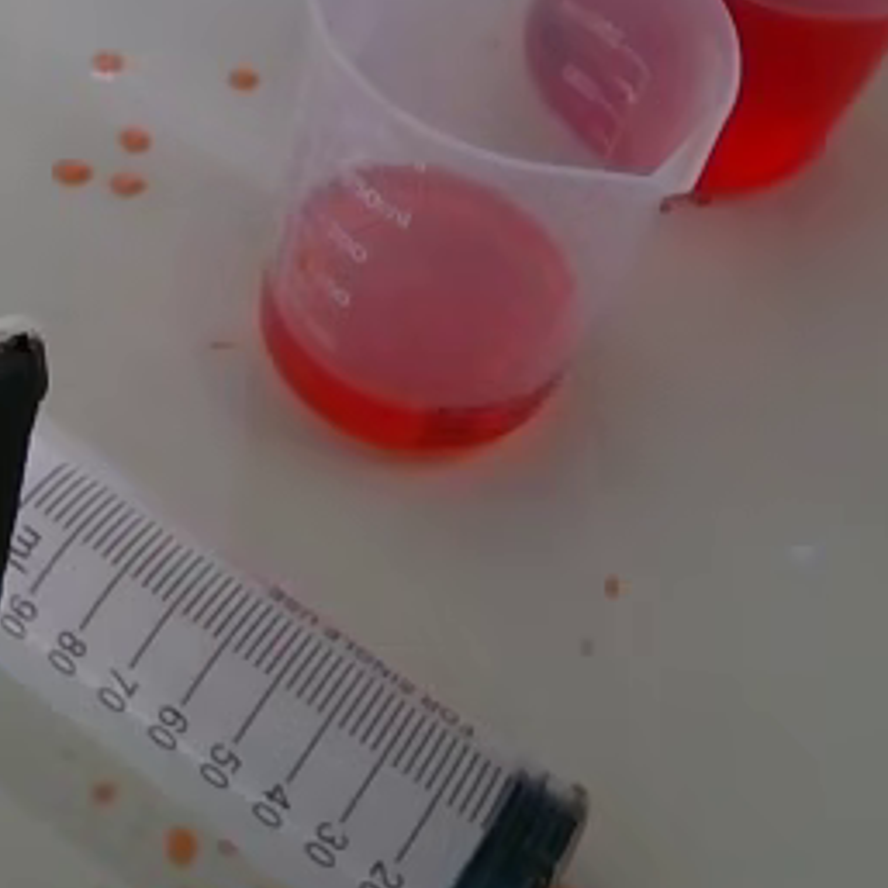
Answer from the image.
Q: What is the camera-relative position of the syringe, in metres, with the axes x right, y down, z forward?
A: (-0.003, 0.075, 0.197)
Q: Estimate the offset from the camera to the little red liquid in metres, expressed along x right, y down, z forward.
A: (0.007, 0.004, 0.245)
